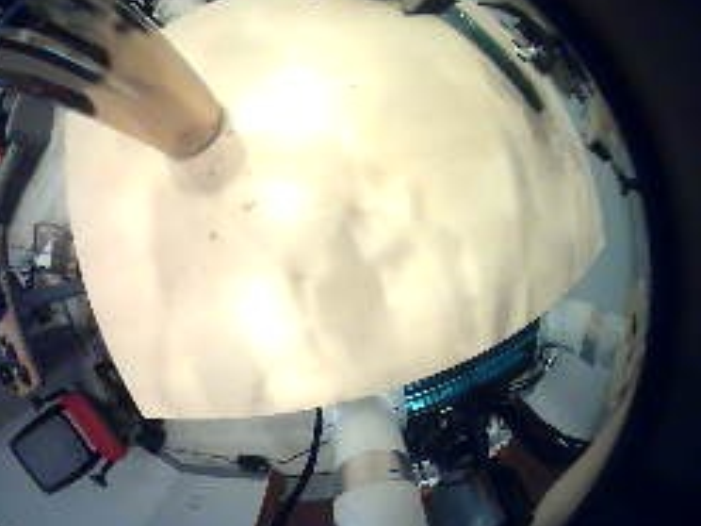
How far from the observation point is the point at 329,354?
0.852 ft

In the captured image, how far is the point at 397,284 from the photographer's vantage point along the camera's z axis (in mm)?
266

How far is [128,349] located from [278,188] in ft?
1.202

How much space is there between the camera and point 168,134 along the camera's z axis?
14.2cm

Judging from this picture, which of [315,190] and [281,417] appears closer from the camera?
[315,190]

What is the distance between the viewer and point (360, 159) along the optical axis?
0.249m

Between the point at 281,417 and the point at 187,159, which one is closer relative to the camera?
the point at 187,159

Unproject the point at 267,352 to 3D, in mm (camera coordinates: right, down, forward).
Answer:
(-101, 117, 245)

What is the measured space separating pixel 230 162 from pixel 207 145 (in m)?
0.040

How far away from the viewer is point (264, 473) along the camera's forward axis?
0.936 m

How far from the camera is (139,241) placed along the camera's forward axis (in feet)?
0.650

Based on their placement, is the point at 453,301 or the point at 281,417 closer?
the point at 453,301

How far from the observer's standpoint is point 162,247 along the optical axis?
0.680 ft

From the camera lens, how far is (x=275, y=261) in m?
0.239

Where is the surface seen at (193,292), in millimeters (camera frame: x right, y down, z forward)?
(-200, 38, 221)

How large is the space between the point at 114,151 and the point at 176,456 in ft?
6.862

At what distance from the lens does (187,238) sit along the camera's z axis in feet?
0.705

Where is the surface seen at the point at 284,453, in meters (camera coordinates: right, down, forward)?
(-0.304, 1.230, 1.007)

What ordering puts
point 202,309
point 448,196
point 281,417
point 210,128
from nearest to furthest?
point 210,128, point 202,309, point 448,196, point 281,417

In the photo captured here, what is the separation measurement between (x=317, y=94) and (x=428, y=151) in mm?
153

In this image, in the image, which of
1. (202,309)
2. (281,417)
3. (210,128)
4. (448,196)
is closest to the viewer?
(210,128)

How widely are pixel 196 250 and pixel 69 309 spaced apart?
5.845 feet

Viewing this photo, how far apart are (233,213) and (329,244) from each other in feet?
0.402
